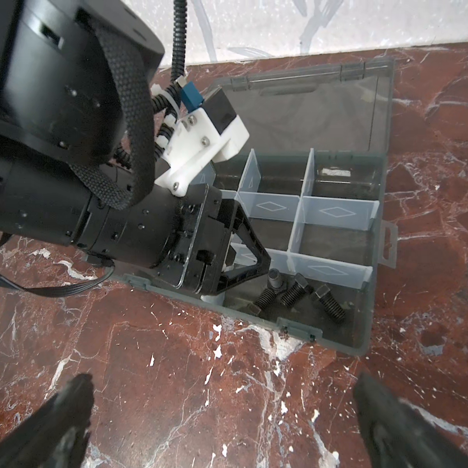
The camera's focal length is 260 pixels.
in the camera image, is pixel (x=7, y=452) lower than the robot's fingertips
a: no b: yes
b
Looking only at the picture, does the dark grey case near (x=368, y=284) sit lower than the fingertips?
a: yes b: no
b
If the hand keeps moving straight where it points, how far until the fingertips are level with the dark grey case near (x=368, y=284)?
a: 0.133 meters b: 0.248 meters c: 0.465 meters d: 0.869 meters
a
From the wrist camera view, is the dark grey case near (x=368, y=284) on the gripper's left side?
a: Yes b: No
b
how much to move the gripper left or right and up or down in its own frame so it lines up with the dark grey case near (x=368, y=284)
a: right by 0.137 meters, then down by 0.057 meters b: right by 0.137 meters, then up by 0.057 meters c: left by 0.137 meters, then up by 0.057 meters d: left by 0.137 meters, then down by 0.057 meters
a
